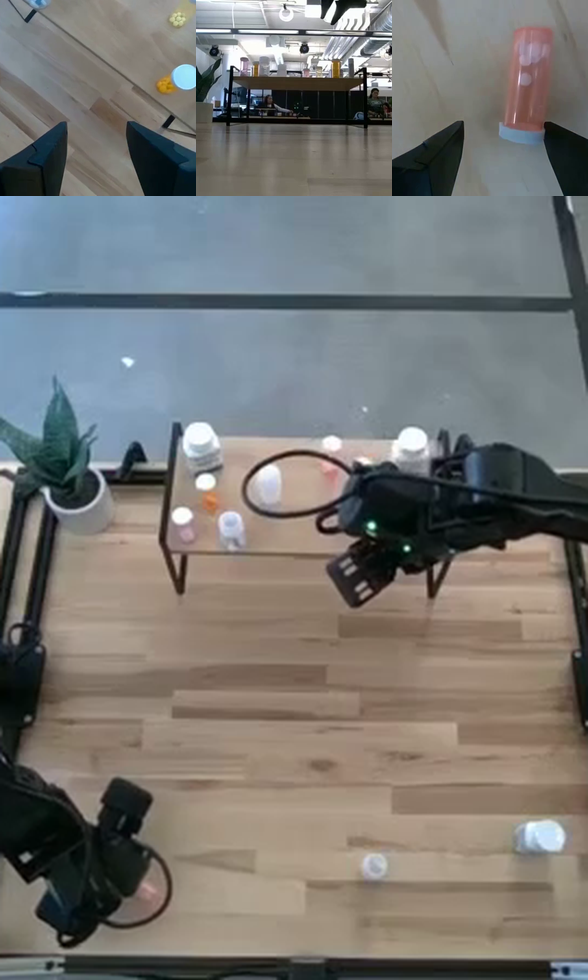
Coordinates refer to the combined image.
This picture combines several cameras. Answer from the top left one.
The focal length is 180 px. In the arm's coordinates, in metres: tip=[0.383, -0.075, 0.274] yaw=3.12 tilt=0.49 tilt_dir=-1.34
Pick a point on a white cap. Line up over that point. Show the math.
White cap: pixel (180, 79)
Going straight down, the gripper lands at: (104, 121)
Error right in the image ≈ 0.079 m
Error up in the image ≈ 0.046 m
Image right, in the arm's axes = (cos(yaw), sin(yaw)) = (cos(3.12), sin(3.12)) = (-1.000, 0.022)
Image up, in the arm's axes = (-sin(yaw), cos(yaw)) = (-0.022, -1.000)
Move = error right × image right + error up × image up = 0.079 × (-1.000, 0.022) + 0.046 × (-0.022, -1.000) = (-0.080, -0.044) m
Target = tip + move = (0.383, -0.075) + (-0.080, -0.044) = (0.303, -0.119) m
Distance to move = √((-0.080)² + (-0.044)²) = 0.091 m
Already lined up (within 0.02 m)? 0.091 ≥ 0.02, so no
